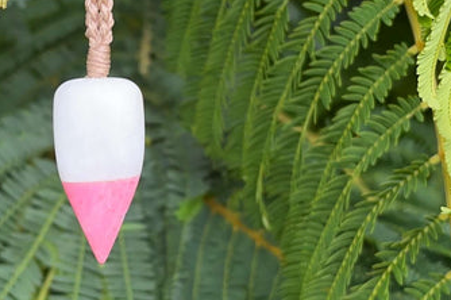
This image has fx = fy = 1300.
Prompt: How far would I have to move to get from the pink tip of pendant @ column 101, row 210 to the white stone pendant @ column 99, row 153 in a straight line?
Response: 1.6 cm

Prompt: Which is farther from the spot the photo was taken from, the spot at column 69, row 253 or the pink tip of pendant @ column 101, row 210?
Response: the spot at column 69, row 253

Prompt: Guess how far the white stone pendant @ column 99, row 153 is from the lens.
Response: 34.5 cm

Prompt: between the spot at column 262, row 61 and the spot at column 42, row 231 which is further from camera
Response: the spot at column 42, row 231

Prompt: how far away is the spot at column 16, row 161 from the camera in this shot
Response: 50.3 cm

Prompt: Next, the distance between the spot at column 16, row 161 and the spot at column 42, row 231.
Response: 3.1 cm

